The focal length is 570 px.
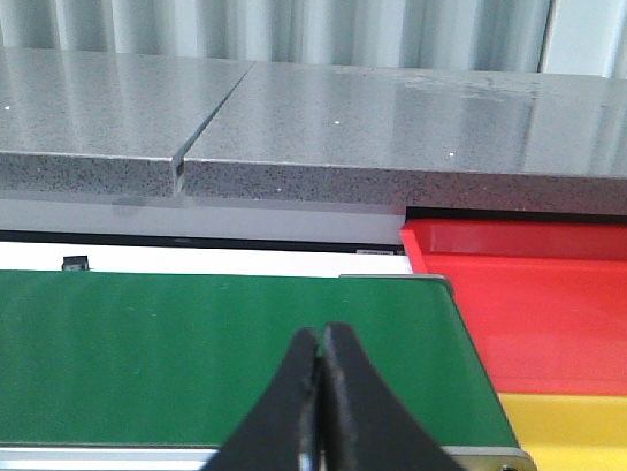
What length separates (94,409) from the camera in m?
0.273

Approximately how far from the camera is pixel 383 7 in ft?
3.434

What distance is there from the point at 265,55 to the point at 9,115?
55.8 cm

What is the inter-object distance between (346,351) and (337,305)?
0.260 meters

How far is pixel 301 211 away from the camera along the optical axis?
0.568 meters

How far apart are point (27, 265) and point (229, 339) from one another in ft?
0.991

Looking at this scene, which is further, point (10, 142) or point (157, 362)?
point (10, 142)

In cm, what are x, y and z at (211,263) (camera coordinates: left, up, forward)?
(9.8, -2.6, 54.7)

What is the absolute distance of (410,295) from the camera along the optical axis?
0.372 m

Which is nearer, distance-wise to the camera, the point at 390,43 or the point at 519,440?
the point at 519,440

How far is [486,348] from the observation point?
0.435 metres

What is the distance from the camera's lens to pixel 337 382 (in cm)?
9.0

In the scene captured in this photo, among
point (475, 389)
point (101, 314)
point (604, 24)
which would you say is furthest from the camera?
point (604, 24)

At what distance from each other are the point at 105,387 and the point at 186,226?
30.4 cm

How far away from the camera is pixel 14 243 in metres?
0.568

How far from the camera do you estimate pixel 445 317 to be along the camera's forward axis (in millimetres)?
350

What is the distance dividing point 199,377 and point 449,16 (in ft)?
3.150

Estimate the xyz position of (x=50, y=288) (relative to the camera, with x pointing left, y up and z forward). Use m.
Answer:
(0.168, -0.034, 0.367)

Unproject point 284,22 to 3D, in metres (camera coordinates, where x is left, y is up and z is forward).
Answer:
(0.056, 0.415, 1.095)

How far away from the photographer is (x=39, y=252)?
55.4 centimetres

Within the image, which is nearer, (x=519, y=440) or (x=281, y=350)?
(x=519, y=440)

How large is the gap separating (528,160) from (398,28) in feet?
1.894

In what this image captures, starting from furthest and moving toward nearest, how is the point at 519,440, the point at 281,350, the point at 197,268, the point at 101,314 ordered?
the point at 197,268 → the point at 101,314 → the point at 281,350 → the point at 519,440
